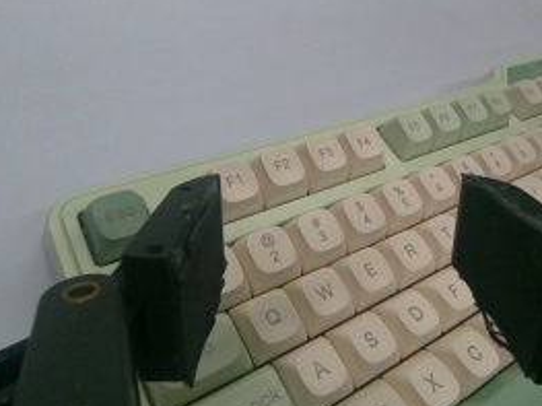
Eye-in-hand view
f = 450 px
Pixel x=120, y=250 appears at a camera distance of 13.2 cm.
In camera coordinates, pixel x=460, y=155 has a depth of 18.4 cm.
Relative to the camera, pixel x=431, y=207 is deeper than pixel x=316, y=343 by 3.8 cm.
